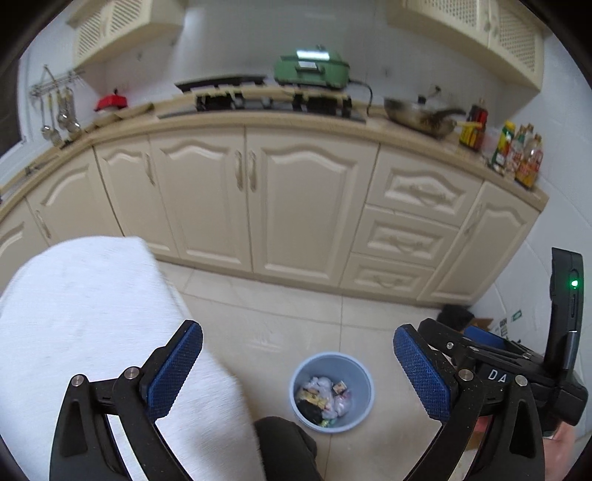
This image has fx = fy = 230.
Quick one: point (273, 309) nearer the lens than point (331, 182)? (Y/N) N
Quick one: point (296, 263) nearer the lens than point (365, 241)? (Y/N) N
Quick one: point (219, 321) nearer the lens than point (214, 413)? (Y/N) N
Quick one: depth of point (404, 108)? Give it in metres. A rough figure will do. Number only. 0.70
Compute the norm of the vector from point (365, 241) to point (214, 413). Give it in metres. A rough figure will do. Number only. 0.80
Tell me the distance between point (296, 263) and point (404, 108). Give it in metres. A rough figure will do. Number only. 0.78
Q: distance between point (219, 321) and point (331, 182)? Give it in metres. A rough figure will do. Number only. 0.73
